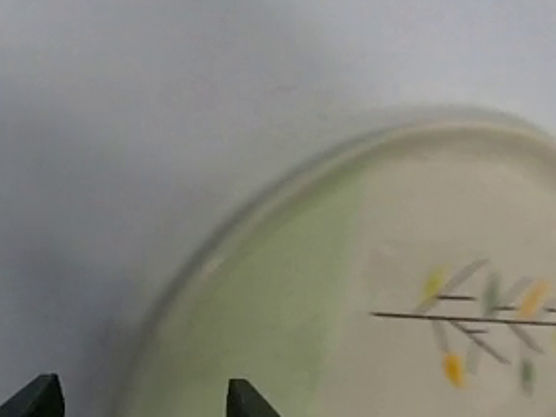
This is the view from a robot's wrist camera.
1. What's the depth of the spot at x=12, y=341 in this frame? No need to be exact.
It's 0.17 m away.
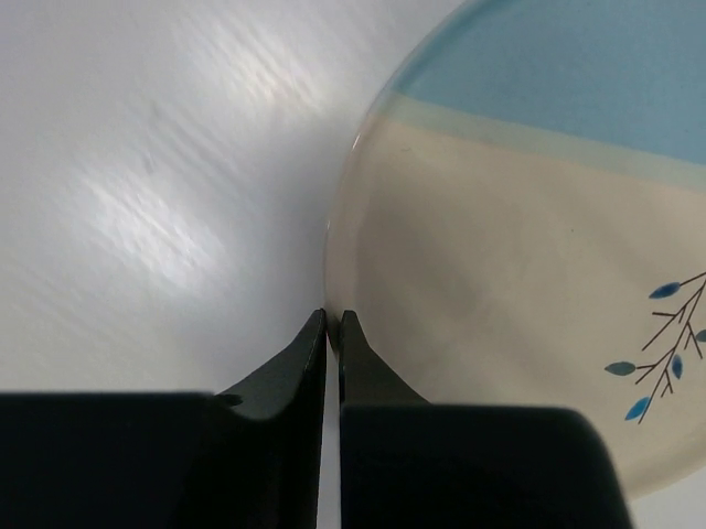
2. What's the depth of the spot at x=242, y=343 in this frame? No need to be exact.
It's 0.16 m away.
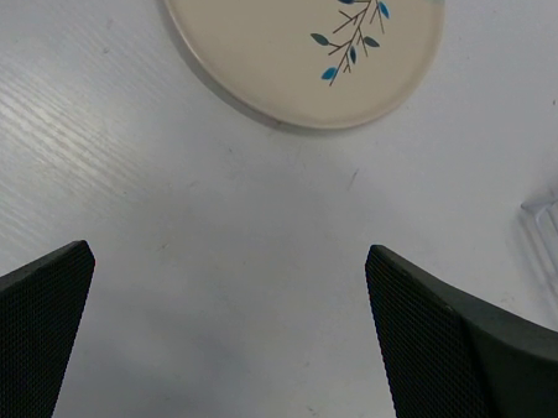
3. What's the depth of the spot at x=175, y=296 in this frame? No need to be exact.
It's 0.27 m away.
